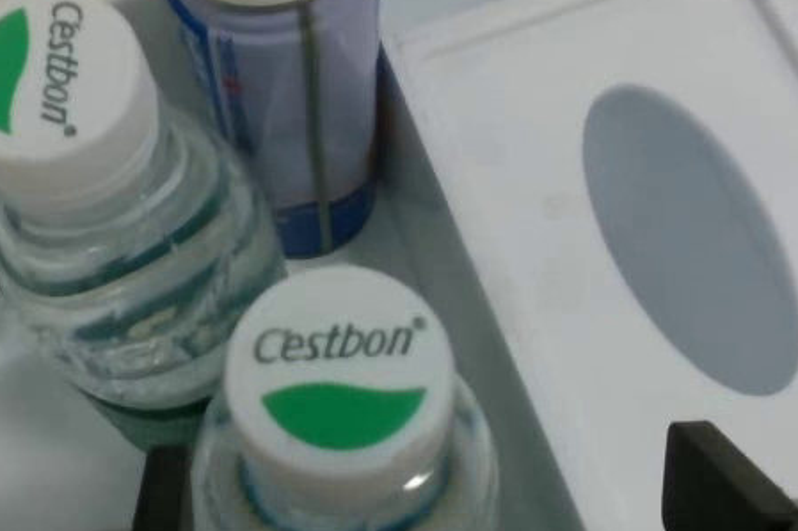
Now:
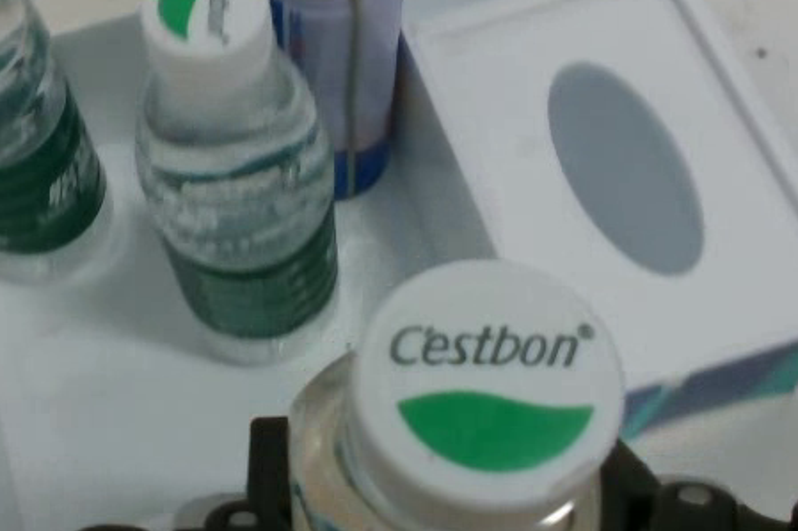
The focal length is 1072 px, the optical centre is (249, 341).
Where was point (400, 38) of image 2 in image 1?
[380, 54]
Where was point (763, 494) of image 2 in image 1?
out of view
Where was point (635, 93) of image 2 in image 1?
[703, 125]
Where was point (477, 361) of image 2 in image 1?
moved
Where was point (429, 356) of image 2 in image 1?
moved
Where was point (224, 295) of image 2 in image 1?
[144, 426]
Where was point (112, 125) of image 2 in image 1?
hidden
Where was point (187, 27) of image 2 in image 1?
[11, 110]
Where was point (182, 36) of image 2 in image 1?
[3, 125]
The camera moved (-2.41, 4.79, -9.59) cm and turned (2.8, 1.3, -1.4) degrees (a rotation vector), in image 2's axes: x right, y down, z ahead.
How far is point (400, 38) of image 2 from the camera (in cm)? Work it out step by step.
Same point in image 1: (380, 54)
Lens distortion: small
Corrected for the turn = (380, 54) rotated by (-2.8, -1.3, 1.4) degrees = (360, 113)
Disparity in y = 113 - 38 = 75 px
Pixels from centre = 113 - 341 = -228 px
Depth = (focal length × move down - pixels from centre × move ahead) / disparity = (1072 × 4.79 - (-228) × (-9.59)) / 75 = (5134.88 - 2186.52) / 75 = 2948.36 / 75 = 39.3 cm
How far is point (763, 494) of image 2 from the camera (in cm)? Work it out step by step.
Same point in image 1: out of view, so can't triangulate
Estimated depth ≈ 40.0 cm
